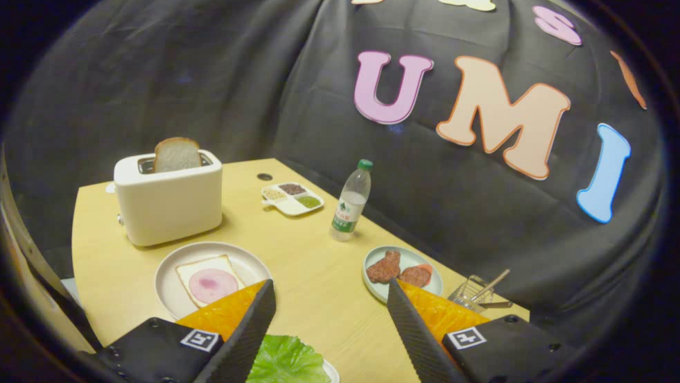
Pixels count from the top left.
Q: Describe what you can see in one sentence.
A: Two gripper jaws reach over a pale wooden table holding a toaster with bread in it, plates of food, a bottle and a divided dish, with large colourful letters on a dark cloth behind.
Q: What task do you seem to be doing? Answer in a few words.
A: Making a sandwich
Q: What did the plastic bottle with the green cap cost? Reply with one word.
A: Unknown
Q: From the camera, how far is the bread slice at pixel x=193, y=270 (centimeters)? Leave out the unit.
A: 29.8
